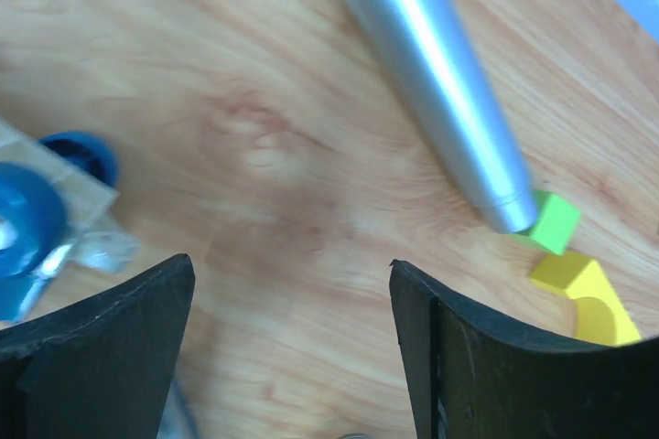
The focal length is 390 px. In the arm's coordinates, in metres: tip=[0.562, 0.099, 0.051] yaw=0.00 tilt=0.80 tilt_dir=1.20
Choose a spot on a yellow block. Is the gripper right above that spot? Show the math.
Yellow block: at (569, 274)
Going straight down, the gripper lands at: (270, 249)
Offset right in the image ~ 0.160 m
Offset up in the image ~ -0.024 m
Image right, in the arm's axes = (cos(yaw), sin(yaw)) = (cos(0.00), sin(0.00)) = (1.000, 0.000)
Image up, in the arm's axes = (-sin(yaw), cos(yaw)) = (0.000, 1.000)
Move = offset right * image right + offset up * image up = 0.160 * (1.000, 0.000) + (-0.024) * (0.000, 1.000) = (0.160, -0.024) m
Goal = tip + move = (0.562, 0.099) + (0.160, -0.024) = (0.722, 0.075) m
Distance to move = sqrt(0.160**2 + (-0.024)**2) = 0.162 m
Lined up (within 0.02 m)? 0.162 >= 0.02, so no
